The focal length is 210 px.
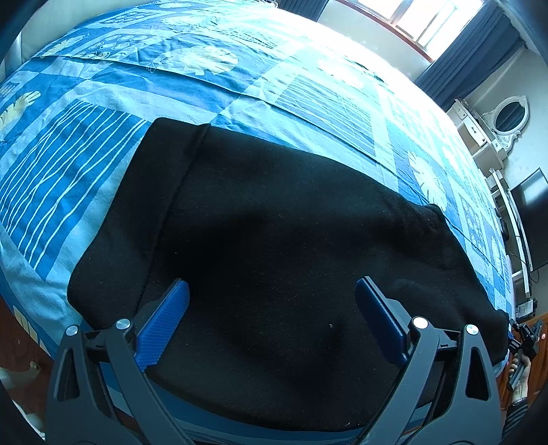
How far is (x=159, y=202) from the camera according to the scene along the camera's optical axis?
10.3cm

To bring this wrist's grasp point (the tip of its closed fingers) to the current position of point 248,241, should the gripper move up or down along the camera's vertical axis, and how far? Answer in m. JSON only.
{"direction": "up", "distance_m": 0.024}

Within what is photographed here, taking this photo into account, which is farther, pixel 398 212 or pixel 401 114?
pixel 401 114

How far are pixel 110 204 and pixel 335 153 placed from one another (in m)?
0.205

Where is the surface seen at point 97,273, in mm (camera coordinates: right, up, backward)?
(-92, -28, -79)

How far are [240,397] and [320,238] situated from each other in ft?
0.328

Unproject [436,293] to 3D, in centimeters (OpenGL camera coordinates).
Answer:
(15.1, -6.7, -14.3)

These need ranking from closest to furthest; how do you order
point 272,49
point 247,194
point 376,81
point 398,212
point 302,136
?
point 247,194, point 398,212, point 302,136, point 272,49, point 376,81

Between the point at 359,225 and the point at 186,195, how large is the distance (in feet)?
0.364

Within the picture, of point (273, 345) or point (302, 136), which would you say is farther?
point (302, 136)

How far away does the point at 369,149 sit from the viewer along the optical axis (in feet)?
0.777

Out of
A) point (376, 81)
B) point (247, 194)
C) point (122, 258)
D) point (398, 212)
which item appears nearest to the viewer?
point (122, 258)

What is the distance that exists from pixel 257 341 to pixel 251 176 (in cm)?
9.3

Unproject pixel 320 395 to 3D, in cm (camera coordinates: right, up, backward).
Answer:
(2.6, -9.7, -8.5)

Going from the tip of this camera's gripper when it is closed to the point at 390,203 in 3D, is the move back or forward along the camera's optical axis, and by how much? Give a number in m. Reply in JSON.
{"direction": "forward", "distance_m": 0.023}

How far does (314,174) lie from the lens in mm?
140

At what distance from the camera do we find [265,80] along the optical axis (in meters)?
0.237

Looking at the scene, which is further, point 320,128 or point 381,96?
point 381,96

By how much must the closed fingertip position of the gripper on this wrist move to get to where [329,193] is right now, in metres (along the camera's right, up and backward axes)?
(0.038, 0.053, -0.006)

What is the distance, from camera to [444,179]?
329 millimetres

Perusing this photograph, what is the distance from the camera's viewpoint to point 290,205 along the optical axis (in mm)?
123

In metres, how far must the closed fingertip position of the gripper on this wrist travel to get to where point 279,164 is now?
0.071

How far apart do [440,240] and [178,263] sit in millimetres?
241

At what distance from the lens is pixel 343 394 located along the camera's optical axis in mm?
87

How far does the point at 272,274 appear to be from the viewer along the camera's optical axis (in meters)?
0.109

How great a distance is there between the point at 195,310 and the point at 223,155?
9.0cm

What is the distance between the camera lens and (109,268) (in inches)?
3.28
